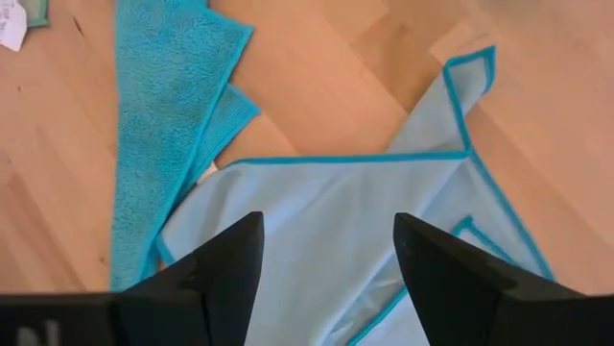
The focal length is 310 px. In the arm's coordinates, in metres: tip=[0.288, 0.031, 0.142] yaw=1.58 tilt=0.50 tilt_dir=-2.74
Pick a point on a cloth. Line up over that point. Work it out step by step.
Cloth: at (329, 200)
Going straight down, the gripper lands at: (355, 213)
Error right in the image ≈ -0.021 m
Error up in the image ≈ 0.011 m
Image right, in the arm's axes = (cos(yaw), sin(yaw)) = (cos(1.58), sin(1.58)) = (-0.009, 1.000)
Image up, in the arm's axes = (-sin(yaw), cos(yaw)) = (-1.000, -0.009)
Move = error right × image right + error up × image up = -0.021 × (-0.009, 1.000) + 0.011 × (-1.000, -0.009) = (-0.011, -0.021) m
New position = tip + move = (0.288, 0.031) + (-0.011, -0.021) = (0.277, 0.010) m
Distance to move = √((-0.011)² + (-0.021)²) = 0.024 m
Lined up already (within 0.02 m)? 0.024 ≥ 0.02, so no
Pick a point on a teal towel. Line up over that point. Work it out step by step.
Teal towel: at (186, 111)
Going straight down, the gripper lands at: (355, 213)
Error right in the image ≈ -0.151 m
Error up in the image ≈ 0.091 m
Image right, in the arm's axes = (cos(yaw), sin(yaw)) = (cos(1.58), sin(1.58)) = (-0.009, 1.000)
Image up, in the arm's axes = (-sin(yaw), cos(yaw)) = (-1.000, -0.009)
Move = error right × image right + error up × image up = -0.151 × (-0.009, 1.000) + 0.091 × (-1.000, -0.009) = (-0.090, -0.152) m
New position = tip + move = (0.288, 0.031) + (-0.090, -0.152) = (0.198, -0.121) m
Distance to move = √((-0.090)² + (-0.152)²) = 0.177 m
Lined up already (within 0.02 m)? 0.177 ≥ 0.02, so no
